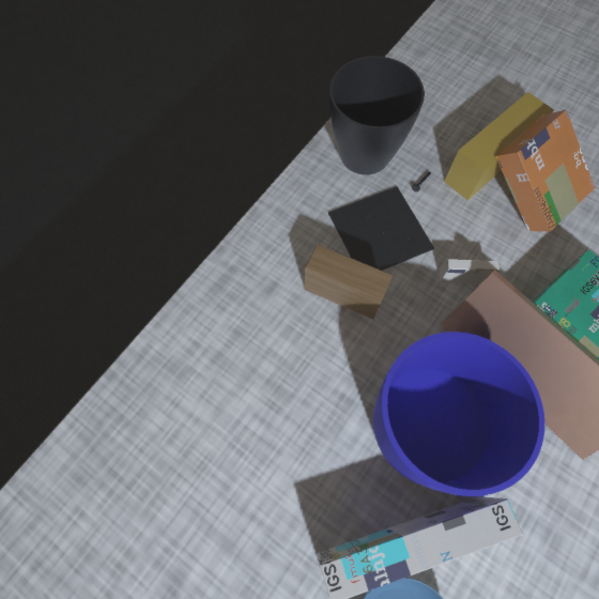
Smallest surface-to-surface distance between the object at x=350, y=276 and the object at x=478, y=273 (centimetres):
6.4
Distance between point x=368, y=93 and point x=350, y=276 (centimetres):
23.1
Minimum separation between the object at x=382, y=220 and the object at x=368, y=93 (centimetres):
2.6
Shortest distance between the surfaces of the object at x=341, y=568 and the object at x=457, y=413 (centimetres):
1.1
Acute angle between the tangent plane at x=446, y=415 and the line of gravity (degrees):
90
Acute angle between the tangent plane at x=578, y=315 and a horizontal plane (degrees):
0
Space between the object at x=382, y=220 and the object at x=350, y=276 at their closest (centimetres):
1.0
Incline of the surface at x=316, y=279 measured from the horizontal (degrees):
90
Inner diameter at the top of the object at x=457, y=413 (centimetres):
11.7
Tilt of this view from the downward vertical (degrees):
22
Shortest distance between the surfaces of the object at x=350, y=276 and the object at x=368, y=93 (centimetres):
12.0
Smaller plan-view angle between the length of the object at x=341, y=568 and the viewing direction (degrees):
74
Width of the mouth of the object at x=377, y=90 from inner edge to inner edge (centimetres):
9.2
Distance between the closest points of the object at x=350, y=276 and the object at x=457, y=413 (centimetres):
5.6
